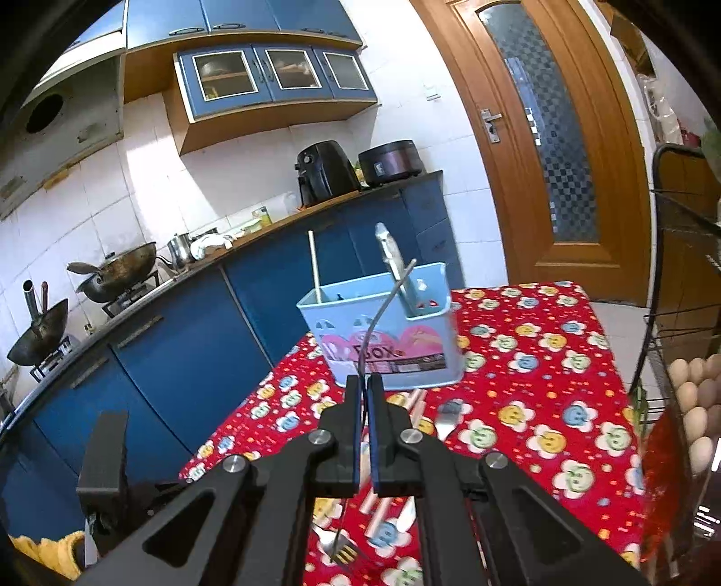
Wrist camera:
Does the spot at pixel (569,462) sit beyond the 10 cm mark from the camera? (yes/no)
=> Yes.
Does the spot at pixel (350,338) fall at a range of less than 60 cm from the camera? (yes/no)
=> Yes.
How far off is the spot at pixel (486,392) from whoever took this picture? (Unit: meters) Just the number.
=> 0.297
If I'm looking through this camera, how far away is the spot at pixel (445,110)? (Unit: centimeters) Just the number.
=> 112.4
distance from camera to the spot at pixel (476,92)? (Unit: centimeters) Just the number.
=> 93.9
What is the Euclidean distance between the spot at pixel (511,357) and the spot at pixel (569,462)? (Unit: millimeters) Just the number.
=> 178
